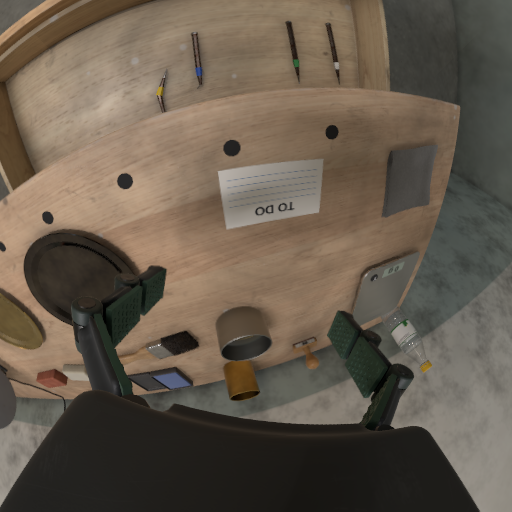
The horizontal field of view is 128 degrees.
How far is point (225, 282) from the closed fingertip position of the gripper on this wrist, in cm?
17.8

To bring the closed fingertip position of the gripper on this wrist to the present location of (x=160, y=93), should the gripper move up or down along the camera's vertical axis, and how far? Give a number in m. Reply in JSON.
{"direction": "up", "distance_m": 0.286}

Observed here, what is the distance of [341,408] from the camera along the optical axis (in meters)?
0.467

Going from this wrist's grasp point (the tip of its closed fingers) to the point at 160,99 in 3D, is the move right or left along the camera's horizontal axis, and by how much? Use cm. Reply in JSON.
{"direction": "left", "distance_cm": 14.4}

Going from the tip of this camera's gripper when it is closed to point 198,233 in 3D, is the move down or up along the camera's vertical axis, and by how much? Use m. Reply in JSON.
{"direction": "up", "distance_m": 0.065}

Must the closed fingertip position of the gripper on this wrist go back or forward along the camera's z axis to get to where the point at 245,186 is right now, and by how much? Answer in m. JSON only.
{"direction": "forward", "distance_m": 0.086}

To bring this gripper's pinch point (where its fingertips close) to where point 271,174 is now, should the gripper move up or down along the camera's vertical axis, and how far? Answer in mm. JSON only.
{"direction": "up", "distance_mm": 131}

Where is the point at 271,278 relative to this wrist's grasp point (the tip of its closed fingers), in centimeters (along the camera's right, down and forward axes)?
(2.8, -0.2, 19.3)

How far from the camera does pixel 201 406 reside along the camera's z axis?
52.1 cm

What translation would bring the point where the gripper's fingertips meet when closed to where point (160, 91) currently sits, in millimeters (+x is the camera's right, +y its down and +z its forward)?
(-142, -289, 101)

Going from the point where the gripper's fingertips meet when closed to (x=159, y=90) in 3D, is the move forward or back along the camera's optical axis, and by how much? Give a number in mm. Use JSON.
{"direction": "forward", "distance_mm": 99}

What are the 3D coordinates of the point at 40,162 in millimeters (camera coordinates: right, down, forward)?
(-392, -170, 261)

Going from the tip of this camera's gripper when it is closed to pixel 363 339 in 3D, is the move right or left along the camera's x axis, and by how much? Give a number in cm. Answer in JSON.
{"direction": "right", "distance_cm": 7.2}

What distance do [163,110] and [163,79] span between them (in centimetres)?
5.2

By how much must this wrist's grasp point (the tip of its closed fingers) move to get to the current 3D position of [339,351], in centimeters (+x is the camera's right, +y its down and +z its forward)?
(6.4, 3.1, -1.7)

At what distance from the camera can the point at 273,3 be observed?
20.9 cm

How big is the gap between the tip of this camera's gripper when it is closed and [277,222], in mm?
157

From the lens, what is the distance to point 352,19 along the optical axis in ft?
0.772
